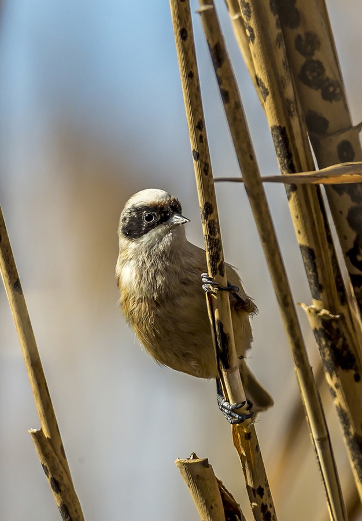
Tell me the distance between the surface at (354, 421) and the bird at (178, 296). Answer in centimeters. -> That's roughly 7.7 cm.
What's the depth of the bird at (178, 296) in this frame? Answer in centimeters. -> The depth is 26.1 cm.
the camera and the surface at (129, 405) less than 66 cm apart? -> Yes.
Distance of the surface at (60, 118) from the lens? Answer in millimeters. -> Somewhere near 335 mm.
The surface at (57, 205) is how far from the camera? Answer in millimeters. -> It's 343 mm away.
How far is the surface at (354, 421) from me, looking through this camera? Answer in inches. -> Depth: 8.3 in.
